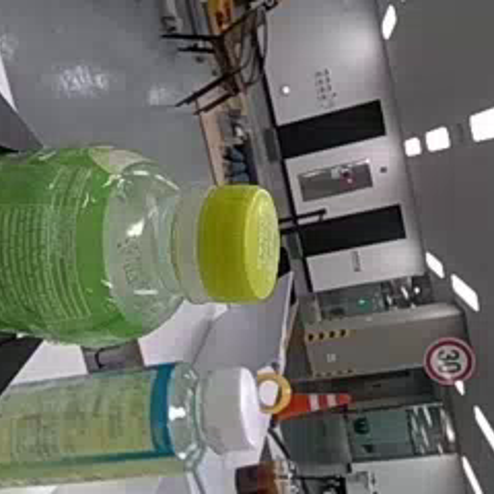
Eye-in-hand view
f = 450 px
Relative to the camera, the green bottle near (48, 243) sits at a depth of 0.12 metres.
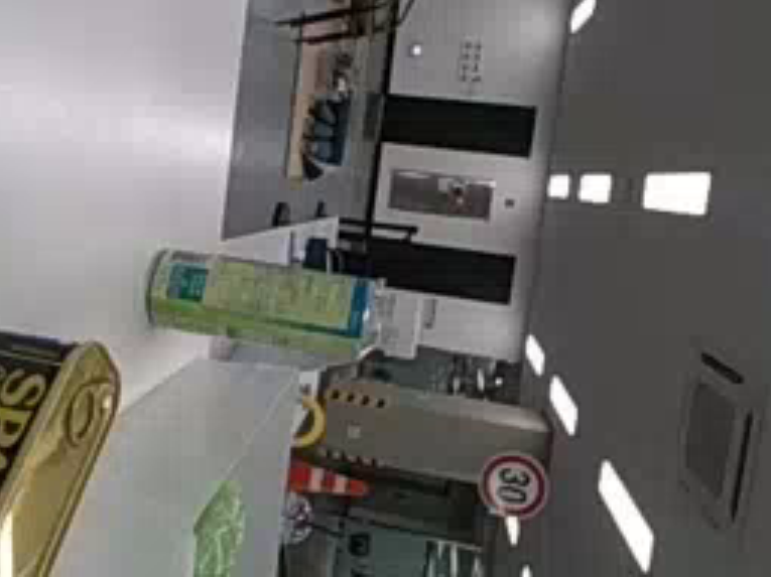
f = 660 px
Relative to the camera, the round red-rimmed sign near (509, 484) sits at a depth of 4.50 metres.
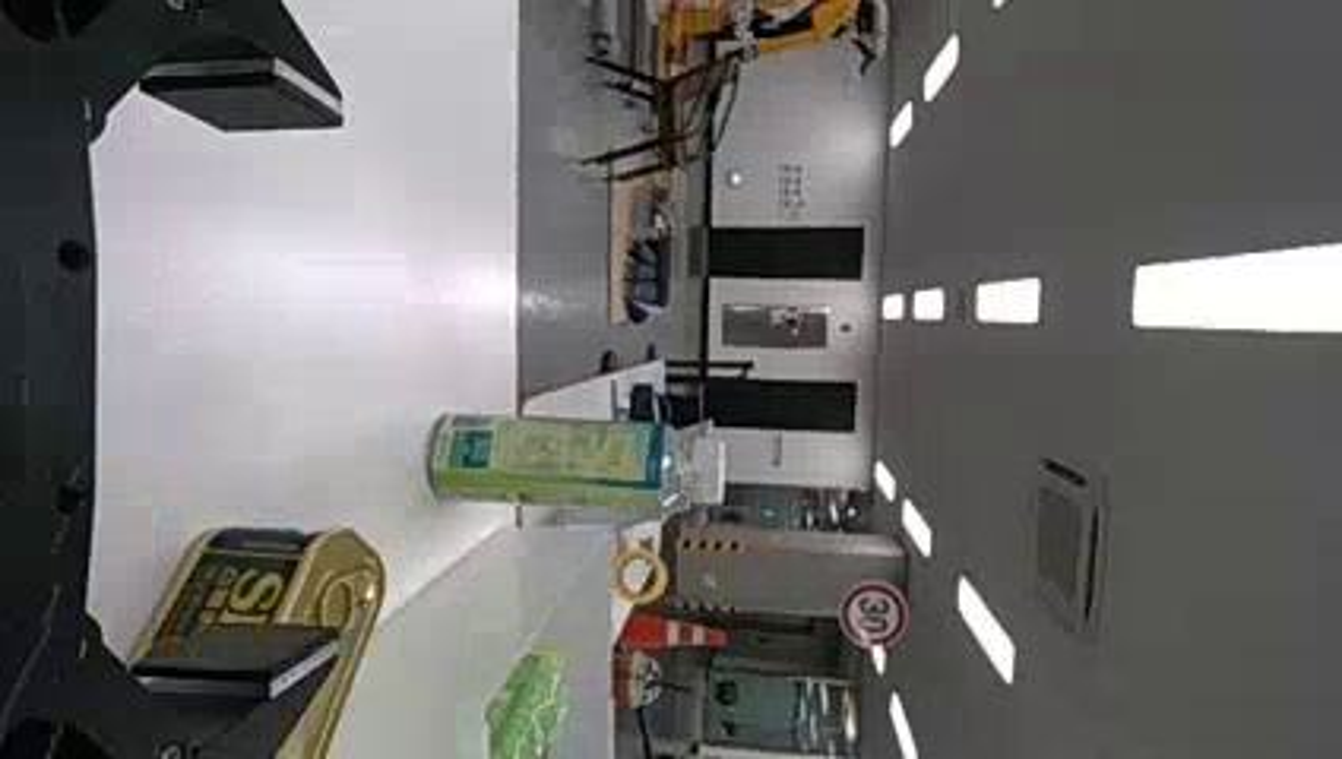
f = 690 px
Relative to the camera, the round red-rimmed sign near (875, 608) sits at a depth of 4.62 metres.
